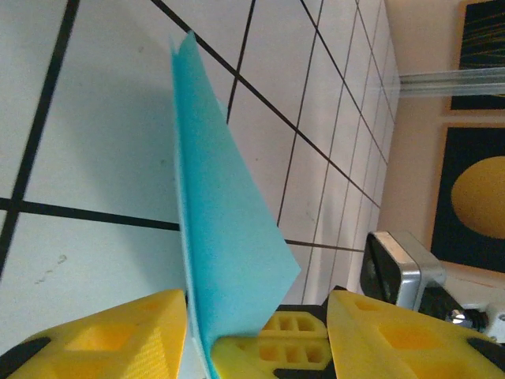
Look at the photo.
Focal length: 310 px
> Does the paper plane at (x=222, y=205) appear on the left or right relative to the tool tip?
Left.
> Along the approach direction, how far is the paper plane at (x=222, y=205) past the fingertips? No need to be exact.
2 in.
